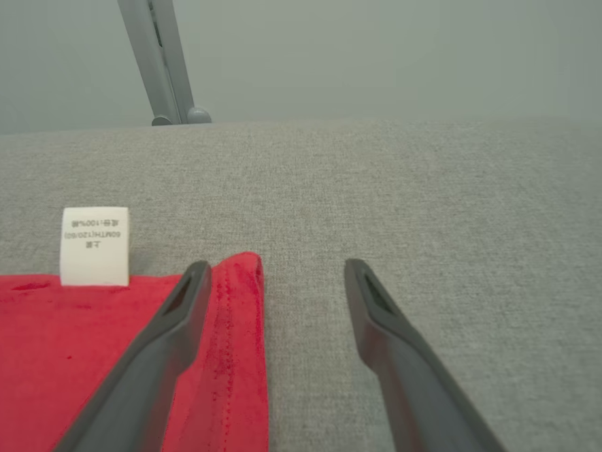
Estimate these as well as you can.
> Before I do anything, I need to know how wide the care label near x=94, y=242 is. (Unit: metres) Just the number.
0.026
